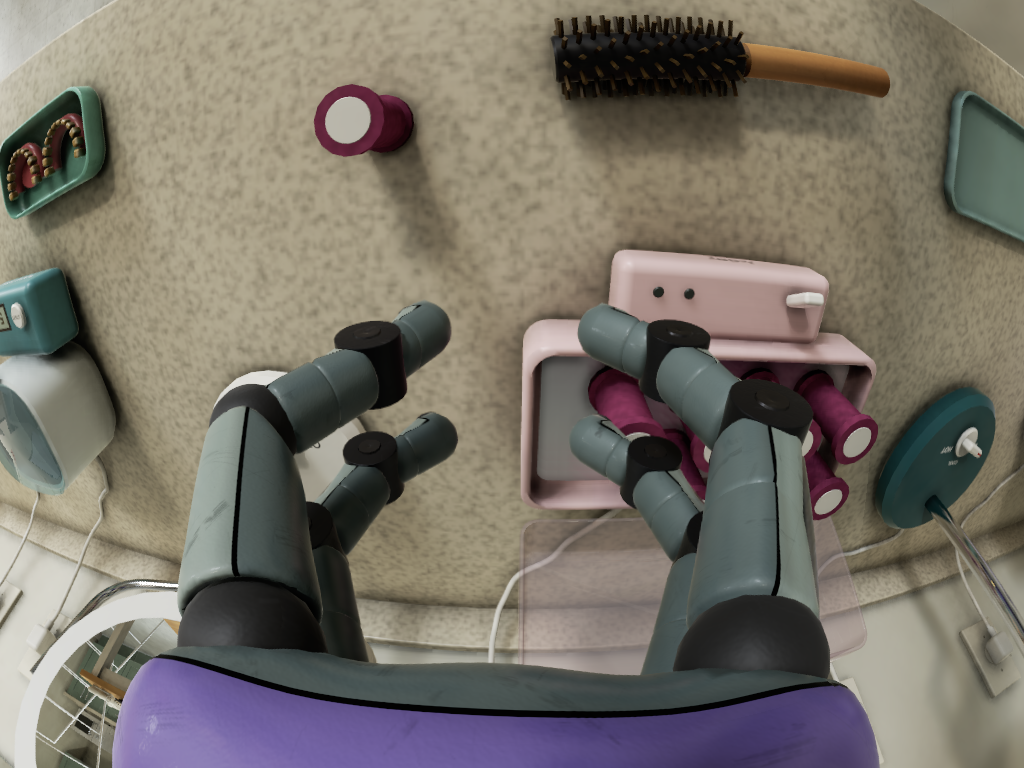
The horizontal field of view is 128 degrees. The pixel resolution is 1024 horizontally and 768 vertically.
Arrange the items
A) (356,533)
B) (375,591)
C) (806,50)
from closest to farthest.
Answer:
(356,533)
(806,50)
(375,591)

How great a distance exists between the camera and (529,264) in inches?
10.42

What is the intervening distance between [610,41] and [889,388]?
0.35m

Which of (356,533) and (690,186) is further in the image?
(690,186)

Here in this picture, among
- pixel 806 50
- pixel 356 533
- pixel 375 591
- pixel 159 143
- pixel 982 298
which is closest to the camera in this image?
pixel 356 533

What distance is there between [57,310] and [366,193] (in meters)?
0.30

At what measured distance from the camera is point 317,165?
234mm

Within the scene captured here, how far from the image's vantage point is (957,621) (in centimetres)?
33.5

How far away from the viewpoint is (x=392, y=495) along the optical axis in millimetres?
128

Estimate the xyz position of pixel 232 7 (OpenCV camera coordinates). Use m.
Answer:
(-0.172, -0.231, 0.176)

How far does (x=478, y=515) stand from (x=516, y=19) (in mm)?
353

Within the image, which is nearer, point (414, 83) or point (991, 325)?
point (414, 83)

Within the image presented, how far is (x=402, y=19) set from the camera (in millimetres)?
192

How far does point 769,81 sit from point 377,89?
228 mm

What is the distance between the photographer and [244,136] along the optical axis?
22.1 cm

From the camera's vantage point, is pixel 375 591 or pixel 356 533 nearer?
pixel 356 533

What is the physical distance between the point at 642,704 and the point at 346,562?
85 millimetres

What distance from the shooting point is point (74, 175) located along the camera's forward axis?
21.5cm

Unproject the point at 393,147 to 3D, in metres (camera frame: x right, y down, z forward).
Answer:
(-0.066, -0.131, 0.225)

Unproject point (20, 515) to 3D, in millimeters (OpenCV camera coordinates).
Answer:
(-849, 227, 438)

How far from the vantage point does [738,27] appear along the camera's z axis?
185 millimetres

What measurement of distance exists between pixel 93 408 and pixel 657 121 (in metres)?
0.49

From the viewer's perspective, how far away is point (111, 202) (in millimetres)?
233
